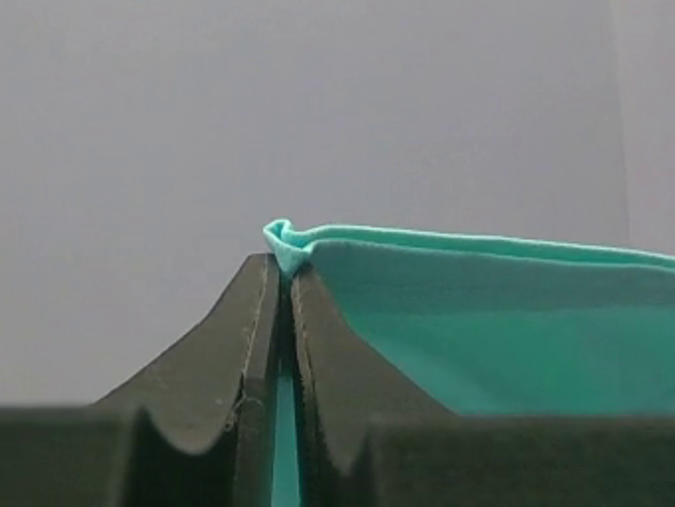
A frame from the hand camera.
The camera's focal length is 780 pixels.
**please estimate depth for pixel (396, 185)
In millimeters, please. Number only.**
917

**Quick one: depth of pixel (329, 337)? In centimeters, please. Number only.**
10.4

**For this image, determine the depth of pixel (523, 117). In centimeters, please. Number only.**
98.1

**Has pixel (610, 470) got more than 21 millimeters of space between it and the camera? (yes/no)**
yes

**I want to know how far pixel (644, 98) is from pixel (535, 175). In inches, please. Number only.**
6.8

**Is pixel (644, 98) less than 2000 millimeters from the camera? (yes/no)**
yes

